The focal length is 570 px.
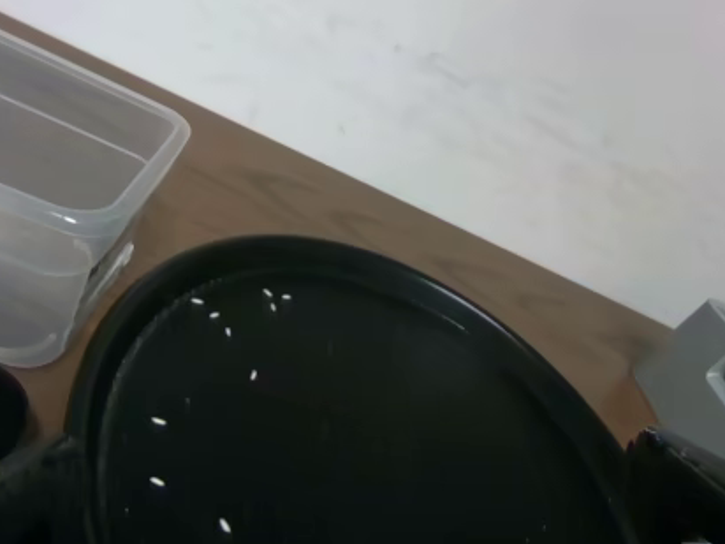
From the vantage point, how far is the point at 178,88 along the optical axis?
1.878 ft

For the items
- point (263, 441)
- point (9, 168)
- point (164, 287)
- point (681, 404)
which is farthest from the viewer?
point (681, 404)

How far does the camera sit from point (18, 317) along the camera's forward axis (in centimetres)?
26.4

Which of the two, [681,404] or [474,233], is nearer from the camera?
[681,404]

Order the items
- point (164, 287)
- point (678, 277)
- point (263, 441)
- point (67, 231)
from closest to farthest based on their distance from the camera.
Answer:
1. point (67, 231)
2. point (263, 441)
3. point (164, 287)
4. point (678, 277)

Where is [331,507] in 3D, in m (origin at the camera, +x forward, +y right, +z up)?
(0.283, -0.015, -0.116)

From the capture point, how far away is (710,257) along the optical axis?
0.669 metres

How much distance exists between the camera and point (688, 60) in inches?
21.67

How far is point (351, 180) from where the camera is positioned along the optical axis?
0.614 m

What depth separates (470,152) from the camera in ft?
1.981

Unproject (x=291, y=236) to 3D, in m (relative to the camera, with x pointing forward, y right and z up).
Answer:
(0.423, -0.053, 0.026)

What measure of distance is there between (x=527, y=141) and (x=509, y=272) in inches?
5.47

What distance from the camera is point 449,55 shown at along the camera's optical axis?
0.552 m

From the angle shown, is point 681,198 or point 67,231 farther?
point 681,198

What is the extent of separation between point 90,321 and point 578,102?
1.619 ft

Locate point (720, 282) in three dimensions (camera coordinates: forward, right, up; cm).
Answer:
(68.7, 43.1, -1.3)

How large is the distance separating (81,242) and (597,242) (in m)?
0.571

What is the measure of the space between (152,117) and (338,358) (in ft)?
0.603

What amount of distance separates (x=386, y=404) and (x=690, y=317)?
34.8cm

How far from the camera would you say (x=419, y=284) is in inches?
18.29

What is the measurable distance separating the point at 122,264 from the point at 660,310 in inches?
25.00

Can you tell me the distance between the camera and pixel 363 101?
57.6cm
